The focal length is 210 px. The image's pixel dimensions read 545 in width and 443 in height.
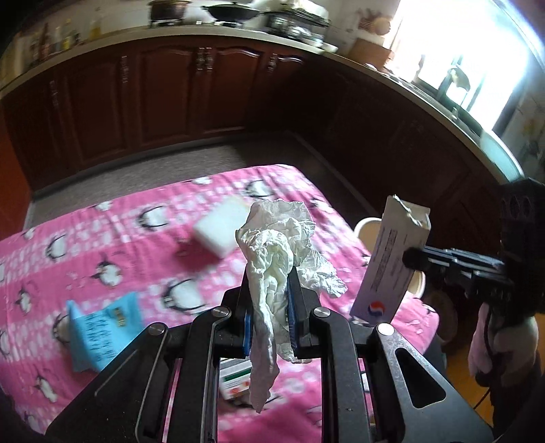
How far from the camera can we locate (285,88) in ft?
4.065

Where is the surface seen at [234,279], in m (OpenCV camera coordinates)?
(-0.047, 0.075, 0.272)

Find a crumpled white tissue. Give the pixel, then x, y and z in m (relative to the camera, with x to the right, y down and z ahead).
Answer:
[276,239], at (0.004, 0.009, 0.119)

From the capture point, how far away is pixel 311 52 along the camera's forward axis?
1054 millimetres

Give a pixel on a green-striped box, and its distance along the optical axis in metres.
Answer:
(235,382), 0.168 metres

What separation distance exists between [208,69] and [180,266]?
43.51 inches

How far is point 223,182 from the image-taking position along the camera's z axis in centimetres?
37.6

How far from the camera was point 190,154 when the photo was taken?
1.237m

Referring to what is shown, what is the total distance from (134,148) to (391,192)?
154.3 cm

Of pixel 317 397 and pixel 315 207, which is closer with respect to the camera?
pixel 317 397

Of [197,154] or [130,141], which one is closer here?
[130,141]

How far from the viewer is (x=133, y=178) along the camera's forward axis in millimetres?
1008

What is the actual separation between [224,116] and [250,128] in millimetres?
244

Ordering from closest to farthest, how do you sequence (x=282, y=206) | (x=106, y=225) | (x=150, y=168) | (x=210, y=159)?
(x=282, y=206), (x=106, y=225), (x=150, y=168), (x=210, y=159)

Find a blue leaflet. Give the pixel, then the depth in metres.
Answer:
(102, 324), 0.153 metres

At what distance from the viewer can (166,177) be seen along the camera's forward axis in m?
1.081

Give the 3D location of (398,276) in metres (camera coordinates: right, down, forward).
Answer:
(0.113, 0.046, 0.155)

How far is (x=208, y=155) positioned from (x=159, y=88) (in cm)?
56.0

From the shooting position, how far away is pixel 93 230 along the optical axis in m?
0.249

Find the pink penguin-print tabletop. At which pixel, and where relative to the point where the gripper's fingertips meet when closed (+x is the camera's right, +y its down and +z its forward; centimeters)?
(102, 239), offset (-25.6, -1.1, 11.7)

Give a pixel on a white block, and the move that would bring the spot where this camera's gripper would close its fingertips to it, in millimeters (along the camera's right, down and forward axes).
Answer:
(221,228), offset (-64, -27, 148)

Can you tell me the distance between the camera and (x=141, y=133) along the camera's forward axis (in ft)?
3.157
